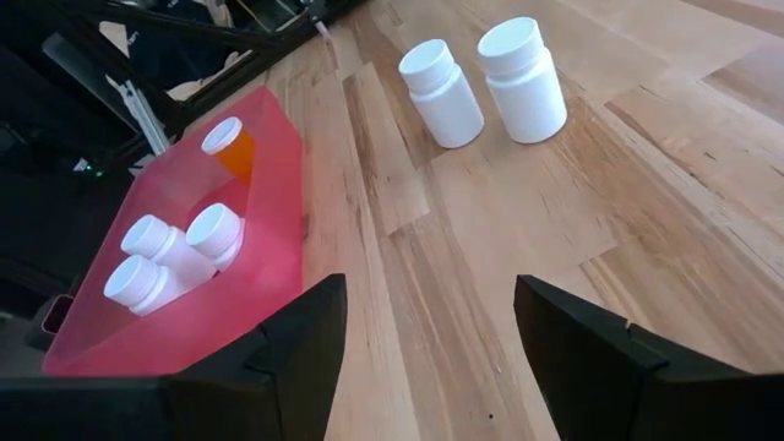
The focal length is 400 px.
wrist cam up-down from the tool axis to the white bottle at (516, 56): up 0.064m
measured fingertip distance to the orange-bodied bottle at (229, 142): 0.326m
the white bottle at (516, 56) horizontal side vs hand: right
